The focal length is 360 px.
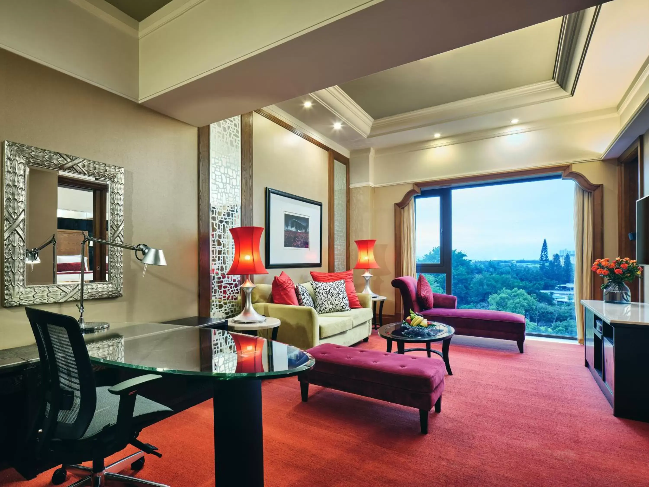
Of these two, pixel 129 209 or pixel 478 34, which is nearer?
pixel 478 34

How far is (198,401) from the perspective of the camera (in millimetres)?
2840

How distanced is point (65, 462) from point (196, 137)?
2791 millimetres

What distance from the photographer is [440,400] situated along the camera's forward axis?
268cm

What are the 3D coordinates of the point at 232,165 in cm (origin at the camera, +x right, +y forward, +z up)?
(-100, 385, 84)

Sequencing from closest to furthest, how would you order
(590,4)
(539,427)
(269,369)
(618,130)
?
(269,369), (590,4), (539,427), (618,130)

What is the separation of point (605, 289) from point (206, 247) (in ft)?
12.9

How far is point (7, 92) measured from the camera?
2.20 metres

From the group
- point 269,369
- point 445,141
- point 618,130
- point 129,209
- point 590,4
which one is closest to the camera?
point 269,369

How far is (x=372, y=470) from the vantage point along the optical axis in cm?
193

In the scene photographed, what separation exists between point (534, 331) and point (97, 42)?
6230 millimetres

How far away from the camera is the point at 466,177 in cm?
551

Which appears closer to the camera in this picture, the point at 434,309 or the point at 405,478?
the point at 405,478

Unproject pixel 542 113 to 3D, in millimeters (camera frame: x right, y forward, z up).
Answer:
(2910, 4781, 1735)

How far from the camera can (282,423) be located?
2465 mm

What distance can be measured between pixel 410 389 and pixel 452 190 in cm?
436

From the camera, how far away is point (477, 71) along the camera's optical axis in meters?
4.07

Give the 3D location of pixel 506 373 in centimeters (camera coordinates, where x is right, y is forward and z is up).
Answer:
(179, 353, -129)

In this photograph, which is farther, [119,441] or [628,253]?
[628,253]

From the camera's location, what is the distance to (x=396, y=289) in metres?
6.01

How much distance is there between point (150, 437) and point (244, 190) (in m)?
2.53

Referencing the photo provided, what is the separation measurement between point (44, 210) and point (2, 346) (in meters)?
0.88

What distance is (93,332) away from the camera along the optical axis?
2.33m
